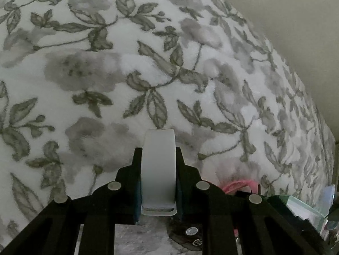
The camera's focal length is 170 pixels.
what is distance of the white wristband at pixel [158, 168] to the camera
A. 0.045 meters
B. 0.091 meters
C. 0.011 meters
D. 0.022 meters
B

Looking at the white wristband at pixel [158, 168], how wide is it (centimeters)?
1.9 centimeters

